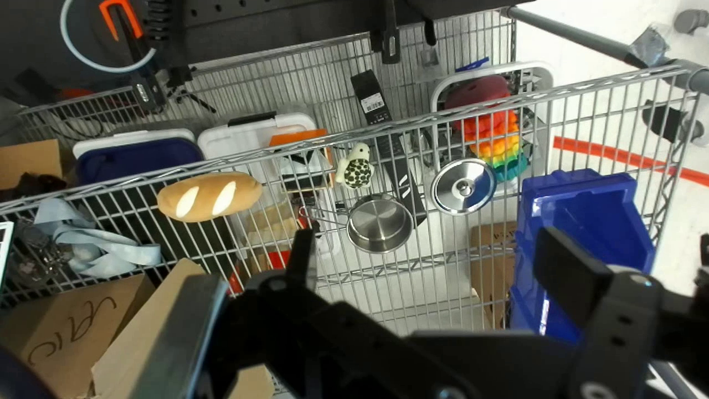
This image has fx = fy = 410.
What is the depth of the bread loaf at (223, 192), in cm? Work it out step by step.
Real size ~ 13.5 cm
Edges: (159, 209), (259, 183)
Size in pixels = sqrt((259 - 159)**2 + (209 - 183)**2) = 103 px
Distance from the camera = focal length * real size / size in pixels = 410 * 13.5 / 103 = 53.7 cm
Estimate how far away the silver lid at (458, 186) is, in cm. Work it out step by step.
Real size ~ 9.7 cm
Edges: (431, 186), (495, 186)
Size in pixels = 495 - 431 = 64 px
Distance from the camera = focal length * real size / size in pixels = 410 * 9.7 / 64 = 62.1 cm
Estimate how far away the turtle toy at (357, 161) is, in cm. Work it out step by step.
Real size ~ 6.4 cm
Edges: (350, 188), (362, 143)
Size in pixels = sqrt((362 - 350)**2 + (188 - 143)**2) = 47 px
Distance from the camera = focal length * real size / size in pixels = 410 * 6.4 / 47 = 55.8 cm
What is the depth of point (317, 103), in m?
1.179
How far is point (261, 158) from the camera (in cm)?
55.7
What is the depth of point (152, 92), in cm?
45.8
